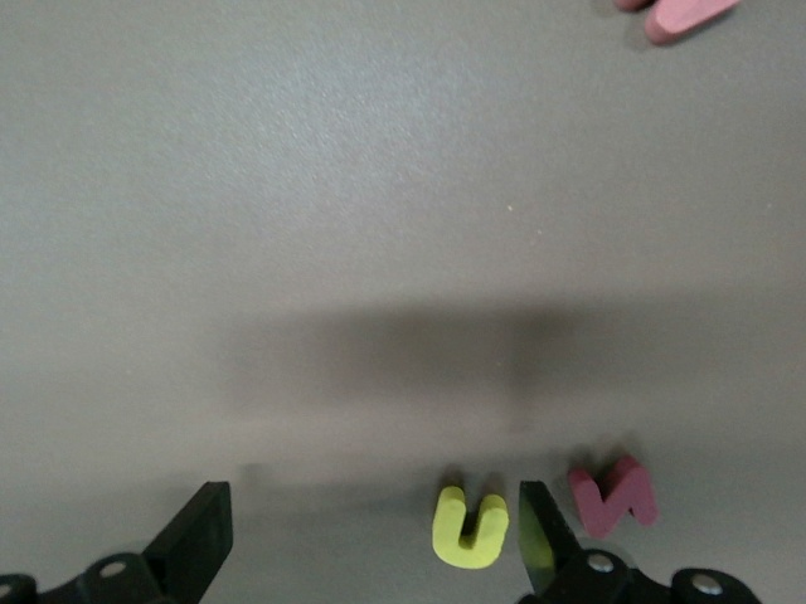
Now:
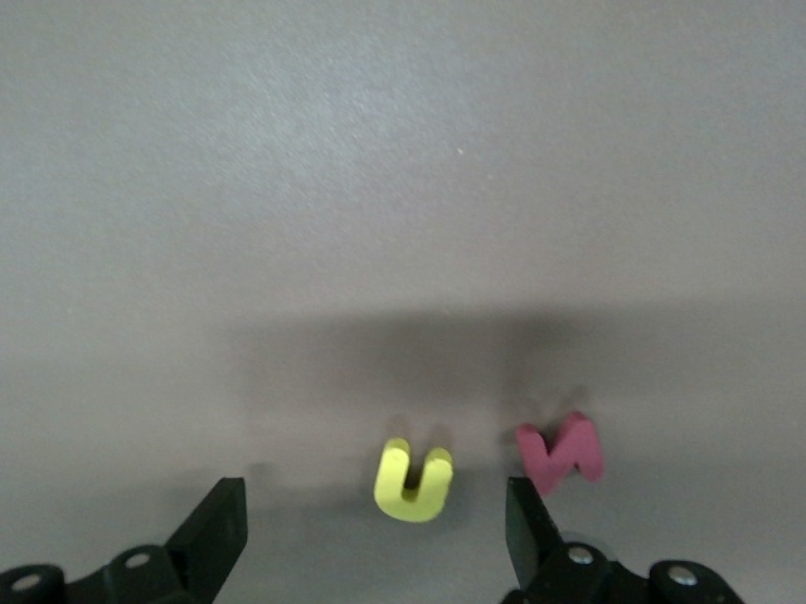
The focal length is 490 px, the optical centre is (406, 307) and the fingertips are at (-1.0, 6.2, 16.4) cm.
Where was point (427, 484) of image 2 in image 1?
[484, 531]
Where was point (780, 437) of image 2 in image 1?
out of view
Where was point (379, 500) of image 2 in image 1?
[436, 546]
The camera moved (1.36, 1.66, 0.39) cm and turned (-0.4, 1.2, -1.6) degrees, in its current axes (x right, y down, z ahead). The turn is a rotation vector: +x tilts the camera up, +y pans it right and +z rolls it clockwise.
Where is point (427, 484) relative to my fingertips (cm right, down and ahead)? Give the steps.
In image 1: (484, 531)
Lens distortion: small
With the camera's turn undone = (484, 531) rotated by (0.4, -1.2, 1.6) degrees = (467, 528)
Disparity in y = 528 - 484 = 44 px
Pixels from centre = 528 - 307 = 221 px
Depth = (focal length * move down - pixels from centre * move ahead) / disparity = (490 * 1.66 - 221 * 0.39) / 44 = (813.4 - 86.19) / 44 = 727.21 / 44 = 16.5 cm
Right of the camera = (x - centre x) * depth / focal length = (427 - 406) * 16.5 / 490 = 0.7 cm
Down from the camera = (y - centre y) * depth / focal length = (484 - 307) * 16.5 / 490 = 6.0 cm
From the fingertips = (right, down, depth) - fingertips = (0.7, 6.0, 16.5) - (-1.0, 6.2, 16.4) = (1.7, -0.2, 0.1) cm
Between the fingers? yes
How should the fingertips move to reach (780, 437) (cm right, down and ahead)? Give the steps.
In image 1: out of view, so can't triangulate
Estimated depth ≈ 16.3 cm
Right of the camera ≈ 12.6 cm
Down from the camera ≈ 4.4 cm
From the fingertips = (right, down, depth) - fingertips = (12.6, 4.4, 16.3) - (-1.0, 6.2, 16.4) = (13.6, -1.8, -0.1) cm
Between the fingers? no
